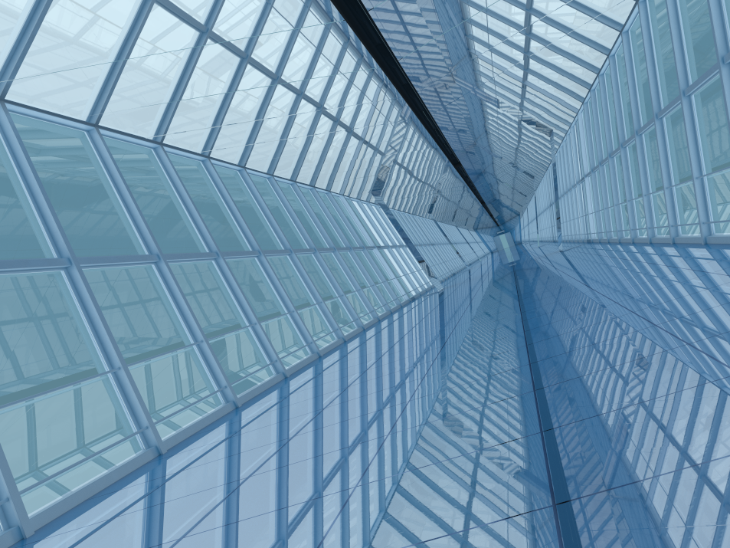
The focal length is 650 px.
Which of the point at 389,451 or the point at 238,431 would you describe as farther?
the point at 238,431

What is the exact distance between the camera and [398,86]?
10.00 m

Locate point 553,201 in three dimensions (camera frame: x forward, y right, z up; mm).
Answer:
(41208, 11815, 4406)

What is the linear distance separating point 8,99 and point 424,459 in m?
7.02

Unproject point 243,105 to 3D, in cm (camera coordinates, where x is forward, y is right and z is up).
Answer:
(962, -186, 247)

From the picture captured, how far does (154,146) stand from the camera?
1183 cm

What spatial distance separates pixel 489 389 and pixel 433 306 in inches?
473

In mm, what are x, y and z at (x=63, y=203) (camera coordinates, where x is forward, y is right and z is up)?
(41907, -19079, 4348)

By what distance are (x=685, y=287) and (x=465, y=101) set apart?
688 cm

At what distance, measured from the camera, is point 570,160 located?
2420 centimetres

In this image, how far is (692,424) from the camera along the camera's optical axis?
119 inches

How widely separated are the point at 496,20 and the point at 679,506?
763 centimetres

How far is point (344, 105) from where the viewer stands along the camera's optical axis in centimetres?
1035

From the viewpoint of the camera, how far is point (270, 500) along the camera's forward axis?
4.24 metres

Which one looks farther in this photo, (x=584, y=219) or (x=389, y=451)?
(x=584, y=219)

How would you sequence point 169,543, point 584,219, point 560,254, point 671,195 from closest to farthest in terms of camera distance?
point 169,543 → point 671,195 → point 560,254 → point 584,219

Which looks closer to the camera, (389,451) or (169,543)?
(169,543)

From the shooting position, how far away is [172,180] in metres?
11.9

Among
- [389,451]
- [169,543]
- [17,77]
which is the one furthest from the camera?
[17,77]

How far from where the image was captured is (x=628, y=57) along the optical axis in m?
13.8

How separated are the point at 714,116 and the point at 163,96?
22600 millimetres

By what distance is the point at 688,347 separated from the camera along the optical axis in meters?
4.32

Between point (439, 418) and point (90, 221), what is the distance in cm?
3991
